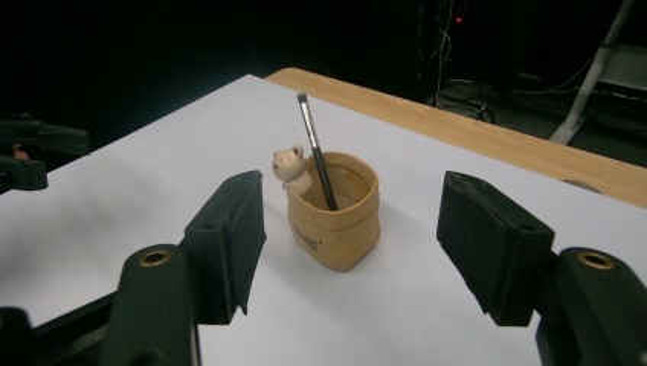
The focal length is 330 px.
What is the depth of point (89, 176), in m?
0.445
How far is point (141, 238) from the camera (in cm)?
35.0
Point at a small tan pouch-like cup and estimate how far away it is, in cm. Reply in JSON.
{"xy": [336, 234], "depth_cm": 25.7}
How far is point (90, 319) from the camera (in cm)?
6.4
